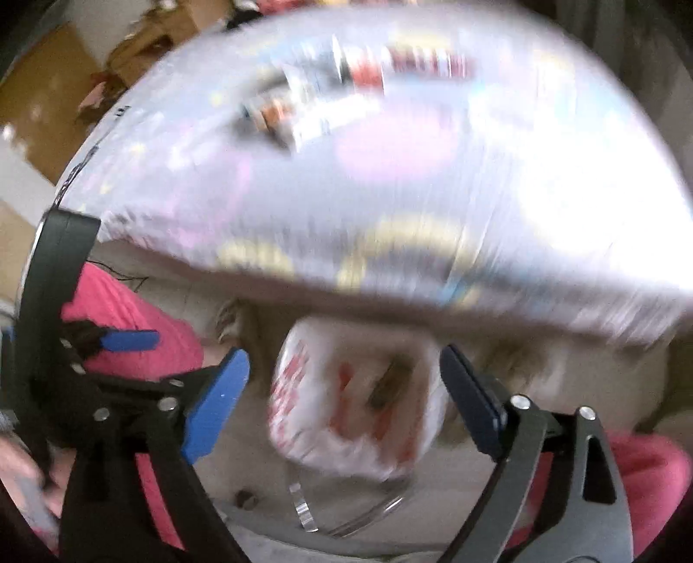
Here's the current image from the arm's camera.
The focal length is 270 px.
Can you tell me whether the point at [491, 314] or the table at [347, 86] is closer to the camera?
The point at [491, 314] is closer to the camera.
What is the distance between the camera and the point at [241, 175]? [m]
I'd estimate 0.215 m.
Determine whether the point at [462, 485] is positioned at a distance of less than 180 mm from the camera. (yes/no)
No.
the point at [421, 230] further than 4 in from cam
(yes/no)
Yes.
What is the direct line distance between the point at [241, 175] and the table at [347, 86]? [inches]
About 6.4 in, straight-line.
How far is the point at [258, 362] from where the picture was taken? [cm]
Its depth is about 58.9 cm.
